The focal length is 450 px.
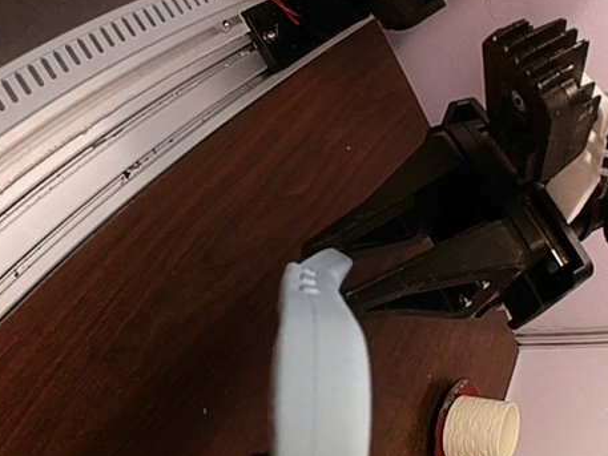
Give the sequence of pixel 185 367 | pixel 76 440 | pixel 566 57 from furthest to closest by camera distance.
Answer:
pixel 185 367, pixel 76 440, pixel 566 57

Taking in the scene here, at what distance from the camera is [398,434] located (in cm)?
50.3

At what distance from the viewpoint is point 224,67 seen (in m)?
0.375

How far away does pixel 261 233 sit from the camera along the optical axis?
0.387m

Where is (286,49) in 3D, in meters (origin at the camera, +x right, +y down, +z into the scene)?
(-0.017, -0.176, 0.424)

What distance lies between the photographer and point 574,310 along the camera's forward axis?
2.552 ft

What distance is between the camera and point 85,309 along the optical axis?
0.885 ft

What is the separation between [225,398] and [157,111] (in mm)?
230

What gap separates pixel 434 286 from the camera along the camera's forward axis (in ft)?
0.548

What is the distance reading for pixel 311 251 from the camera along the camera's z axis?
183 mm

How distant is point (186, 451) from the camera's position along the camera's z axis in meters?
0.306

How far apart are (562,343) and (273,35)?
2.710ft

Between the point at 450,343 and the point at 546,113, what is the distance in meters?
0.566

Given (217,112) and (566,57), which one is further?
(217,112)

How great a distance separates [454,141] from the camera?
0.185 m

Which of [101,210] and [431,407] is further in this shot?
[431,407]

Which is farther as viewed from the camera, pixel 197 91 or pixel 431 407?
pixel 431 407

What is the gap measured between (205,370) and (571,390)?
0.743 m

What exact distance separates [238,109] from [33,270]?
8.61 inches

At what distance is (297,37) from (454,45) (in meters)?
0.287

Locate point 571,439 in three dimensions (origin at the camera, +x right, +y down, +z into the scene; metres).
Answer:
(0.479, 0.377, 0.649)

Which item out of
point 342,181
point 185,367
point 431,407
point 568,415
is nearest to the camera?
point 185,367

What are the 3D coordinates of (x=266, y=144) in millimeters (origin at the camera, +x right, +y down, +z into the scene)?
(-34, -76, 405)
